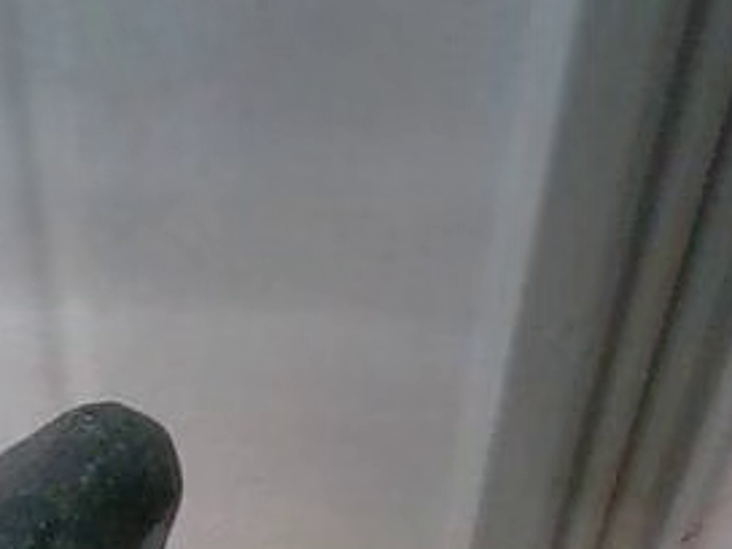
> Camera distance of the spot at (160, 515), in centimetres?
9.9 cm
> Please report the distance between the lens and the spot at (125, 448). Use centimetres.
9.3 cm
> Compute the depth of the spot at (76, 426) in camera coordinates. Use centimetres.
9.5 cm
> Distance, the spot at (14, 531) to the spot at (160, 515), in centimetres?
2.6 cm
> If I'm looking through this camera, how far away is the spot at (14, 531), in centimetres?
7.3 cm
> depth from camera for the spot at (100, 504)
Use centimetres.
8.5 cm
